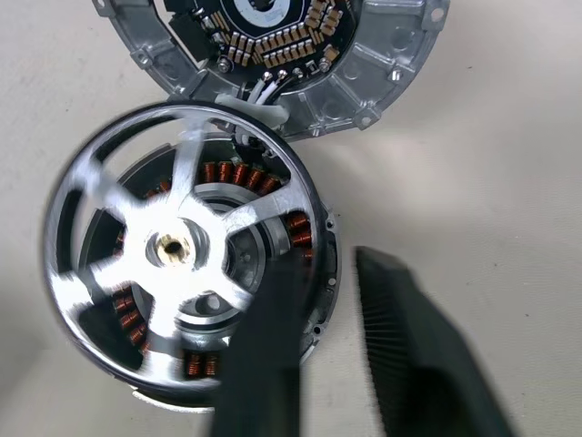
1. Determine whether the lid @ x=364, y=81 or the surface at x=505, y=320 is closer to the camera. Answer in a sentence.
The nearer to the camera, of the lid @ x=364, y=81 and the surface at x=505, y=320, is the lid @ x=364, y=81.
2. Could you estimate how far the surface at x=319, y=23 is from the camera? Answer in a sentence.
The surface at x=319, y=23 appears at a camera distance of 10.0 centimeters.
3. Estimate the true distance between the housing @ x=306, y=241 and the rotor @ x=176, y=272. Answer in a sentence.
Measured point to point, the housing @ x=306, y=241 and the rotor @ x=176, y=272 are 4.1 centimeters apart.
